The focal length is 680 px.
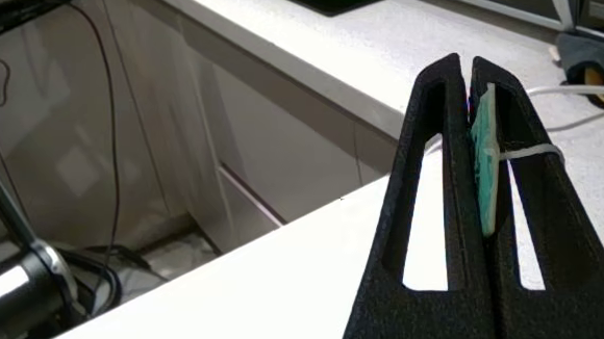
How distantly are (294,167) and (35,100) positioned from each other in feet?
2.593

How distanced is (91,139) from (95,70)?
177 mm

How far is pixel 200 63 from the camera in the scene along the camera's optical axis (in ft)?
4.338

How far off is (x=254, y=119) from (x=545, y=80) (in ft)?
1.922

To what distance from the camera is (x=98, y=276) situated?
1.498 m

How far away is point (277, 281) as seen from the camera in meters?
0.515

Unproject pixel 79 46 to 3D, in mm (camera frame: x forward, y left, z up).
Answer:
(1615, 496, 283)

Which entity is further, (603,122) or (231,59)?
(231,59)

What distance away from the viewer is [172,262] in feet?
6.308

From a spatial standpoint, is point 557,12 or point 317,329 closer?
point 317,329

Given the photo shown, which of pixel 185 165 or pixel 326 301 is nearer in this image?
pixel 326 301

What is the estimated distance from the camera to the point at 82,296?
1.446m

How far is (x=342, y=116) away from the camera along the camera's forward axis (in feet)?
2.876

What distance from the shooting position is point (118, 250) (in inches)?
63.41

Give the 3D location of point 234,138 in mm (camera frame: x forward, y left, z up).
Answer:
(1324, 123, 60)

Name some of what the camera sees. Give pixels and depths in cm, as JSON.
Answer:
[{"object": "green paper tag", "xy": [484, 159], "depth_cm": 10.2}]

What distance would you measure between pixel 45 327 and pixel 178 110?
1.767ft

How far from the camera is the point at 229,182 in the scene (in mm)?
1468
